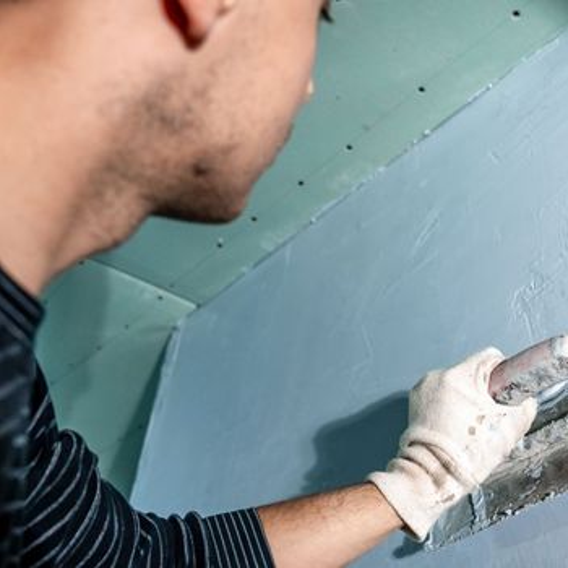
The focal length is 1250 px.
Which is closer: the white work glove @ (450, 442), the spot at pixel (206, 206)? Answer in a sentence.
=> Between the white work glove @ (450, 442) and the spot at pixel (206, 206), the lens is nearest to the spot at pixel (206, 206).
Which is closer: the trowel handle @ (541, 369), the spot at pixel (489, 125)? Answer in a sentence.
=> Between the trowel handle @ (541, 369) and the spot at pixel (489, 125), the lens is nearest to the trowel handle @ (541, 369).
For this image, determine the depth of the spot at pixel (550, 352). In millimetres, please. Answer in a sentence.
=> The distance between the lens and the spot at pixel (550, 352) is 1020 millimetres.
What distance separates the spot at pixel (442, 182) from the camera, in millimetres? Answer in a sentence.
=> The depth of the spot at pixel (442, 182) is 1373 millimetres.
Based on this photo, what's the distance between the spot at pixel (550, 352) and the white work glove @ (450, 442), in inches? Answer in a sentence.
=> The straight-line distance between the spot at pixel (550, 352) and the white work glove @ (450, 442) is 5.3 inches.
